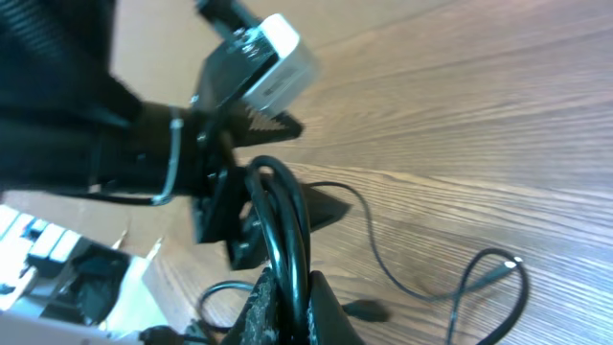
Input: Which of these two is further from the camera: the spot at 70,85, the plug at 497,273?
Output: the plug at 497,273
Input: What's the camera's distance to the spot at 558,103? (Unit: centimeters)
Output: about 36.4 cm
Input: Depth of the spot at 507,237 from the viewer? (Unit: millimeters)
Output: about 329 mm
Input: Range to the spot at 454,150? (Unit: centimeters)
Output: about 42.5 cm
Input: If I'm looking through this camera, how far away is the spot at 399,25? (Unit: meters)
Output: about 0.677 m
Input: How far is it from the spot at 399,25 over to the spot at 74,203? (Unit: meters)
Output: about 0.915 m
